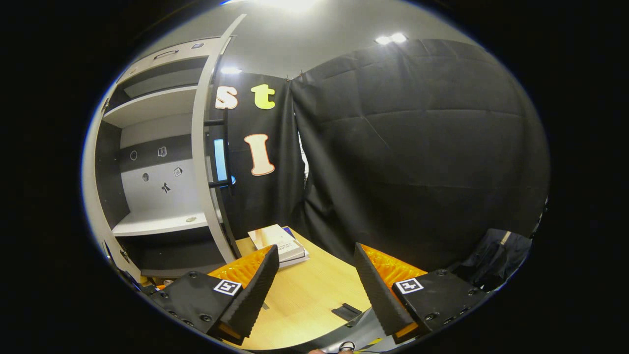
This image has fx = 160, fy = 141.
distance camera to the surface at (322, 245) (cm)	106.4
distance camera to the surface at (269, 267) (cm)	11.0
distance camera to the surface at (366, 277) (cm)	9.6
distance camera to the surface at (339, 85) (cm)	72.8
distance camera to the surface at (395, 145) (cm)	59.2
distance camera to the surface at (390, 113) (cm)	56.8
